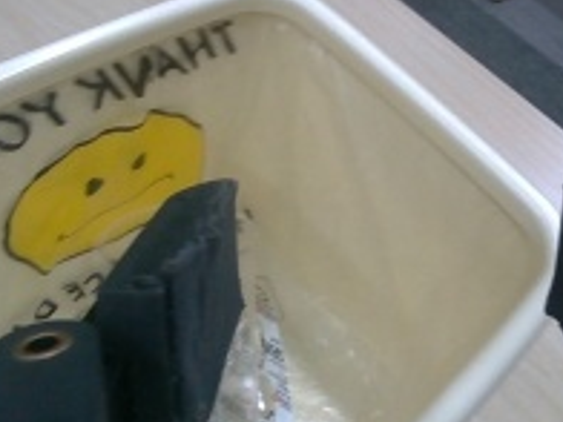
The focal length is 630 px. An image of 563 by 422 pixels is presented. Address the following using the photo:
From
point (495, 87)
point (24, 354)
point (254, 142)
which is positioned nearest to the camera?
point (24, 354)

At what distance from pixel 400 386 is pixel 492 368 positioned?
14.2cm

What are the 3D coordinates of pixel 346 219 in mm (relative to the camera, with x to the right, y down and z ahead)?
(28, 4, 266)

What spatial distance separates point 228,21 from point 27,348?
0.18m

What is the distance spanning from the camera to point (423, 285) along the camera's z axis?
9.72 inches

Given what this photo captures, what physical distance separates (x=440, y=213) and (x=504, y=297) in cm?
3.6

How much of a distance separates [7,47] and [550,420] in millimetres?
375

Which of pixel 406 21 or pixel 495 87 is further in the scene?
pixel 406 21

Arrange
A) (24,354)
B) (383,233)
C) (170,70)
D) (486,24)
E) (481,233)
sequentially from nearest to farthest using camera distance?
(24,354)
(481,233)
(170,70)
(383,233)
(486,24)

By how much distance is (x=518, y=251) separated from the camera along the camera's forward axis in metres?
0.19

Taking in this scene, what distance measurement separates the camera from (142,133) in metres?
0.24

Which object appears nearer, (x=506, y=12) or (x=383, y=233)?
(x=383, y=233)

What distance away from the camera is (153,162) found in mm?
253

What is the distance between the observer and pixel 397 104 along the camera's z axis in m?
0.21

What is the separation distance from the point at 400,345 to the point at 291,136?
105 mm

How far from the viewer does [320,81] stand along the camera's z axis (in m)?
0.23

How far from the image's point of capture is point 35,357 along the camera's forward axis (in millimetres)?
66

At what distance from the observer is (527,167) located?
40.2 centimetres

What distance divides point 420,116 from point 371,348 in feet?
0.44

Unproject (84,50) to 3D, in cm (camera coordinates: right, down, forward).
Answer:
(-6.0, -5.0, 19.7)

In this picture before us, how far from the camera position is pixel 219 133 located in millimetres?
269

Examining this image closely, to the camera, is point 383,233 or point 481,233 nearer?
point 481,233

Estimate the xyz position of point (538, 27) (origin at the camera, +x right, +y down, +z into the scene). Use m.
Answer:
(0.689, -0.492, 1.591)
